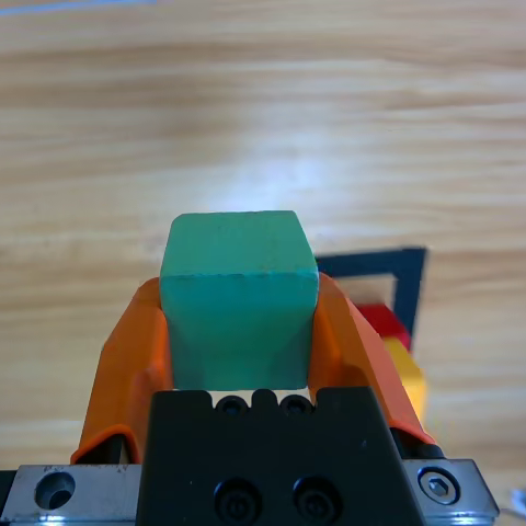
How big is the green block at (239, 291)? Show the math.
Real size ≈ 5.3 cm
Edge pixels: (238, 213), (241, 388)
Size in the image = sqrt((241 - 238)^2 + (388 - 213)^2) = 175 px
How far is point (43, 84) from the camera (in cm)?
23.9
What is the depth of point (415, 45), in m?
0.231
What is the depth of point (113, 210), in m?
0.270
